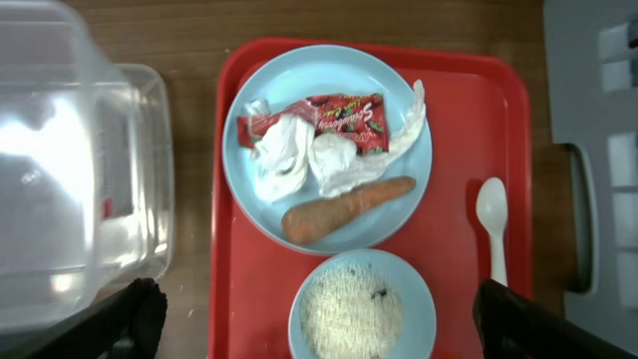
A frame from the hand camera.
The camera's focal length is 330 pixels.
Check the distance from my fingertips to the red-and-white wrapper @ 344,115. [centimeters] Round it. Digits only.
21
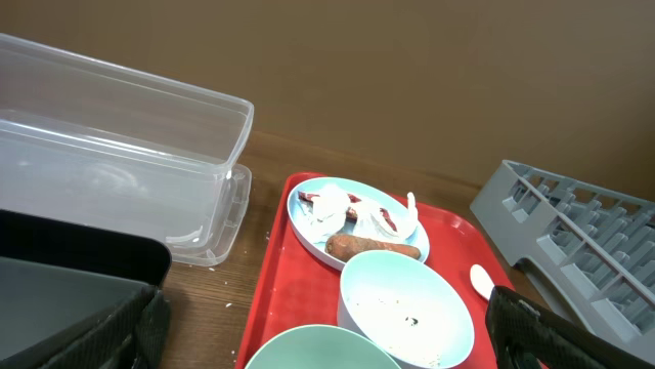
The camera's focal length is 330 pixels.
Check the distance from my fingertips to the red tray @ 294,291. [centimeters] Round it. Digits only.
24
